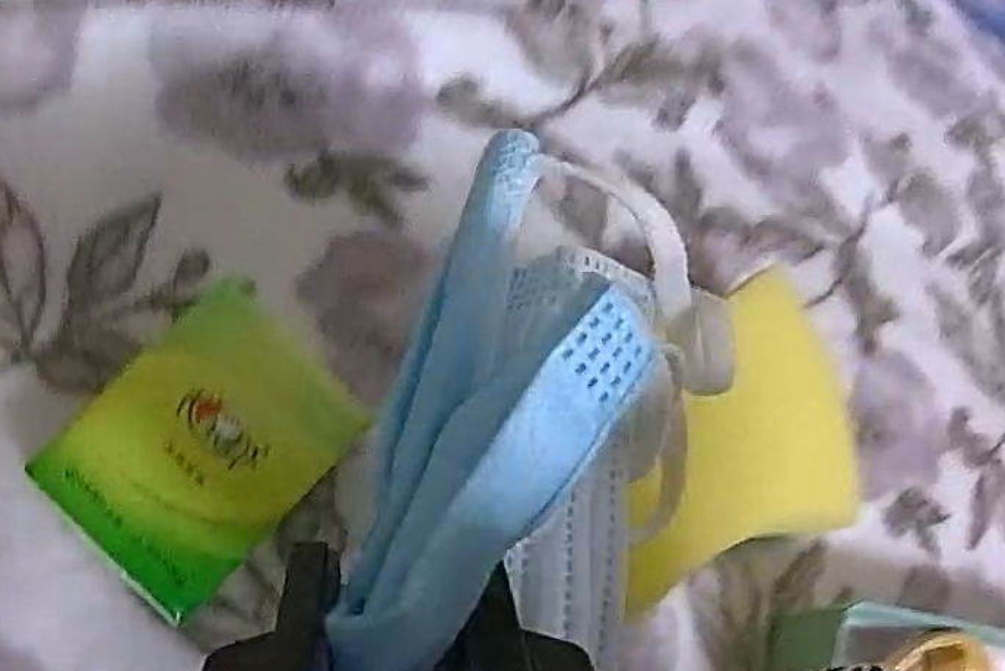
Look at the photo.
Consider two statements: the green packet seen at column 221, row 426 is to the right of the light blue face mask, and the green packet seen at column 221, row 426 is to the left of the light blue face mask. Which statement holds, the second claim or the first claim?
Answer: The second claim
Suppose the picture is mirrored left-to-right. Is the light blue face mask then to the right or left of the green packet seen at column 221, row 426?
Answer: Left
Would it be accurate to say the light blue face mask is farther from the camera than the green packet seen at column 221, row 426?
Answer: No
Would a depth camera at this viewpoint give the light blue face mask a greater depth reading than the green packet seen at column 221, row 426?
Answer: No
